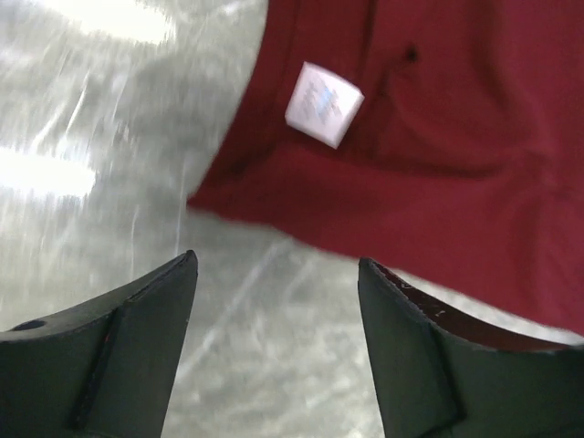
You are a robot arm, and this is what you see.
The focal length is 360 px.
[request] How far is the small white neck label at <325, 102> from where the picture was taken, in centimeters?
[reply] Looks like 18.2 centimetres.
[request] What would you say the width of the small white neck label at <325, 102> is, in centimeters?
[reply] Roughly 3.3 centimetres.
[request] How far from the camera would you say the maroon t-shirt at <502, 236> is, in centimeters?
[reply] Somewhere near 28.3 centimetres.
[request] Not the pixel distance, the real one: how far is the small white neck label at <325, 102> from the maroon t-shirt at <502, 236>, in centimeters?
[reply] Roughly 19.6 centimetres in a straight line.
